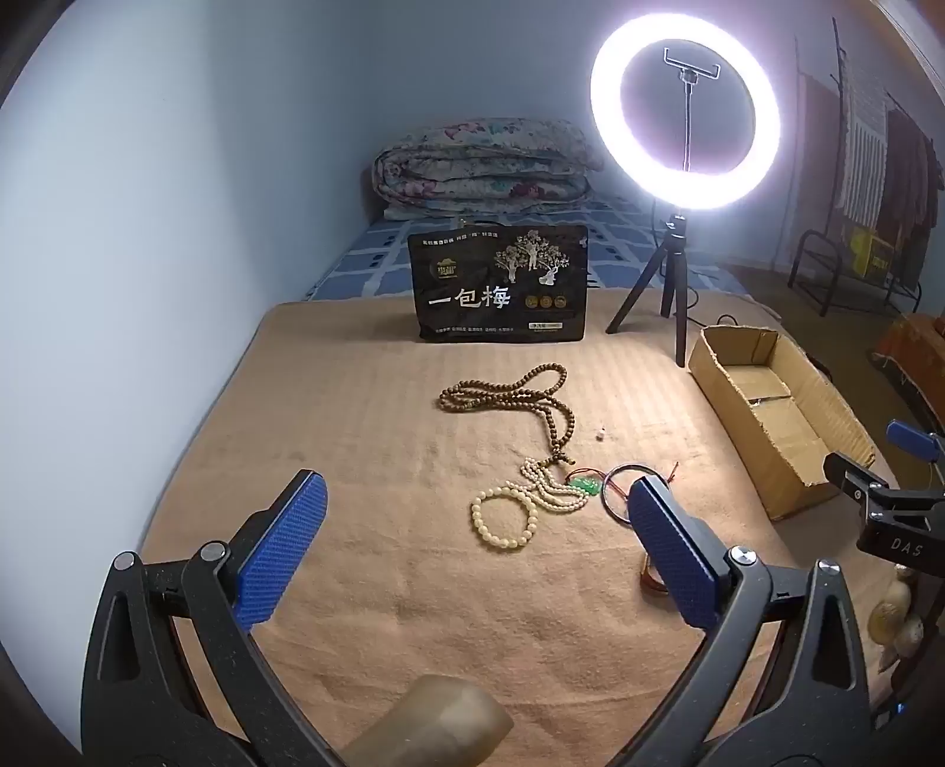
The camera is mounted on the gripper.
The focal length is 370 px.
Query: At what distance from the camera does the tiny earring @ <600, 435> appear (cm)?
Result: It's roughly 35.9 cm from the lens.
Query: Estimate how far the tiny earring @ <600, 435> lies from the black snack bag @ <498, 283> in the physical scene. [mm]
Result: Somewhere around 241 mm.
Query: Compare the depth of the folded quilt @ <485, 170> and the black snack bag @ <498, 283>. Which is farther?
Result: The folded quilt is farther.
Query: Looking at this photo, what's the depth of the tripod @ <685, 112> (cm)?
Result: Roughly 29.5 cm from the viewpoint.
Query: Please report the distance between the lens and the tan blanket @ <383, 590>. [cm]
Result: The camera is 24.3 cm from the tan blanket @ <383, 590>.
